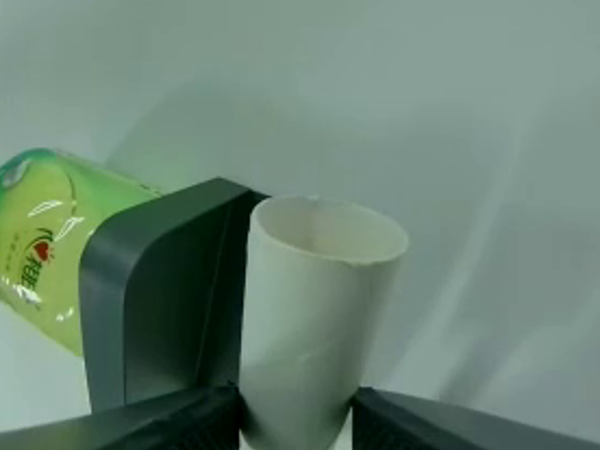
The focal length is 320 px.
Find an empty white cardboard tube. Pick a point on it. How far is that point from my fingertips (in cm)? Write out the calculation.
Where the fingertips would meet: at (267, 377), depth ≈ 10.7 cm
Empty white cardboard tube: at (311, 329), depth ≈ 7.7 cm
Ahead = object depth − fingertip depth = 7.7 − 10.7 = -3.0 cm
Right of the fingertips ≈ 1.3 cm
Down from the fingertips ≈ -2.7 cm
Distance = √(ahead² + right² + down²) = √((-3.0)² + 1.3² + (-2.7)²) = 4.2 cm
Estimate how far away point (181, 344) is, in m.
0.17
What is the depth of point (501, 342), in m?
0.17
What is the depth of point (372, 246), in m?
0.10
